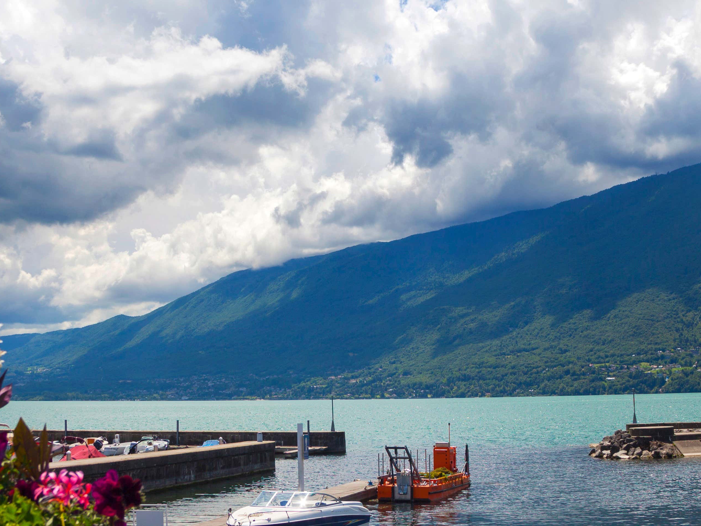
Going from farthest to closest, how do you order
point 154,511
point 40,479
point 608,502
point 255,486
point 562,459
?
point 562,459, point 255,486, point 608,502, point 154,511, point 40,479

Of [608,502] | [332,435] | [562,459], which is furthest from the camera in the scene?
[332,435]

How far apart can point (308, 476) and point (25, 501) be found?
4356 centimetres

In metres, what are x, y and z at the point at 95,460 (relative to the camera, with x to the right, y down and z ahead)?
(-9.98, 7.72, 34.42)

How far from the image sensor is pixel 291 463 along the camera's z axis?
5632 cm

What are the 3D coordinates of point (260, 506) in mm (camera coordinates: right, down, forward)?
(-2605, 7067, 25466)

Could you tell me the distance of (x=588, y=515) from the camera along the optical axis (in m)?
31.8

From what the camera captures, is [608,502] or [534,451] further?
[534,451]

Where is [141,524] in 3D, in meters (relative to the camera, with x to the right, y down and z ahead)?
(-3.37, 4.21, 14.16)

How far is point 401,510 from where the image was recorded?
33.9 m

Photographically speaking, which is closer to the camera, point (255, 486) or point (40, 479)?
point (40, 479)

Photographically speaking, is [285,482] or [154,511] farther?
[285,482]

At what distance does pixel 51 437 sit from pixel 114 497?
64514mm

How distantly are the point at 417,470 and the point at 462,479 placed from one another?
410 centimetres

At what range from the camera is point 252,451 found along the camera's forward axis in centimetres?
4793

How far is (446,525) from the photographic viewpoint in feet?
99.7

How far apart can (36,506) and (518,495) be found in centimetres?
3503

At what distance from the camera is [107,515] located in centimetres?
676

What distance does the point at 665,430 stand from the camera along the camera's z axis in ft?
186

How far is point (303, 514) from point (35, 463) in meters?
19.8

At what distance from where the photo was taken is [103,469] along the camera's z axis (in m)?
32.6

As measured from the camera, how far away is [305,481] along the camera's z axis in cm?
4500

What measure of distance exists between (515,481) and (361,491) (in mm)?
13794
